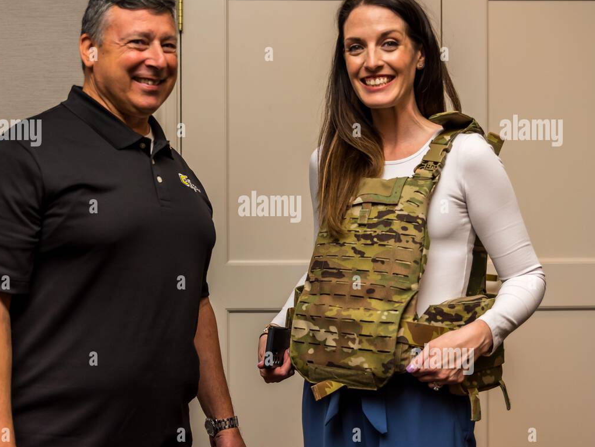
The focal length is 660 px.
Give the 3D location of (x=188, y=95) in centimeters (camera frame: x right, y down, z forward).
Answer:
(-39, -46, 236)

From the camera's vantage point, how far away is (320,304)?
129cm

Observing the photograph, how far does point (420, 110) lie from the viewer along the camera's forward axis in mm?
1428

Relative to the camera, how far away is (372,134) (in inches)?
55.8

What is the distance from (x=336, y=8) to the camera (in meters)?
2.37

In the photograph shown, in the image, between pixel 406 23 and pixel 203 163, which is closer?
pixel 406 23

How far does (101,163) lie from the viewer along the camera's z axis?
1.13 m

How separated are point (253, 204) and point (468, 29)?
3.32 ft

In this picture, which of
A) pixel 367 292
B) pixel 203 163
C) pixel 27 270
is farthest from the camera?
pixel 203 163

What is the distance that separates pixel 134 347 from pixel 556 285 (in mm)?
1821

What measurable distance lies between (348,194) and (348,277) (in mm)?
178

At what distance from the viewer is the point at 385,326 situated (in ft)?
3.96

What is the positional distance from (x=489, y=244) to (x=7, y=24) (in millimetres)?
1921

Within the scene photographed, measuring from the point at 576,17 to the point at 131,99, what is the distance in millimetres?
1925

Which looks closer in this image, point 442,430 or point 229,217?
point 442,430

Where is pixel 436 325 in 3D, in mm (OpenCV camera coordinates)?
(253, 185, 1209)

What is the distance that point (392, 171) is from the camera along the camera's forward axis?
1.34 m

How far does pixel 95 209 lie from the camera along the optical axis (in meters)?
1.10

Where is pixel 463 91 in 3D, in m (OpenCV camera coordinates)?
(0.61, -0.48, 2.46)

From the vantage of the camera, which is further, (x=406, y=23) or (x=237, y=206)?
(x=237, y=206)

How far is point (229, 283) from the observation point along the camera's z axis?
238 centimetres

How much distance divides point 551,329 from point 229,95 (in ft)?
4.80

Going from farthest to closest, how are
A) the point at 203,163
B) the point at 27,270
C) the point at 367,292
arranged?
the point at 203,163 → the point at 367,292 → the point at 27,270
